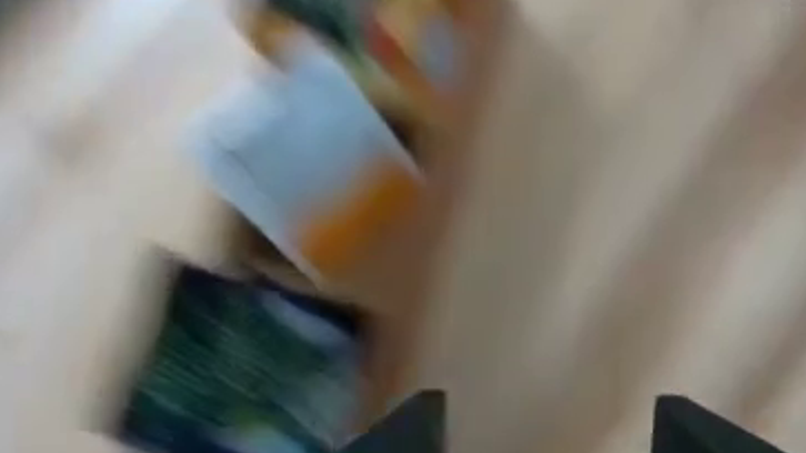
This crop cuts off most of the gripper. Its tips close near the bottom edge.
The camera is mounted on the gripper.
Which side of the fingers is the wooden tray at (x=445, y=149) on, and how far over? left: 1.3 inches
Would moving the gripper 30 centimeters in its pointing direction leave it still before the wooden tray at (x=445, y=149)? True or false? false
